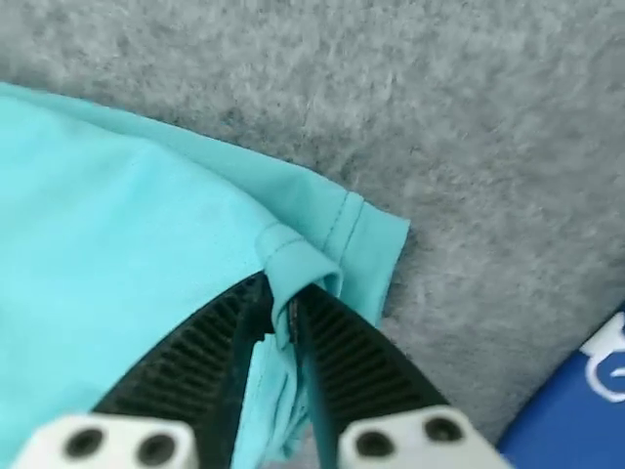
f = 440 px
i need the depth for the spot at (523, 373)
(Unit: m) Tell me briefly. The spot at (523, 373) appears at a camera distance of 0.202 m.
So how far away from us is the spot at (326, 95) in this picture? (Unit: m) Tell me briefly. The spot at (326, 95) sits 0.163 m from the camera.
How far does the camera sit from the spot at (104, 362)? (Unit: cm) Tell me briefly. The camera is separated from the spot at (104, 362) by 17.1 cm.
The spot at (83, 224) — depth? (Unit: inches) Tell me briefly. Relative to the camera, the spot at (83, 224) sits at a depth of 6.1 in.
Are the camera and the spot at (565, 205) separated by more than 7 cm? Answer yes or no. yes
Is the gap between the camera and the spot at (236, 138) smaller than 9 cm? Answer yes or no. no
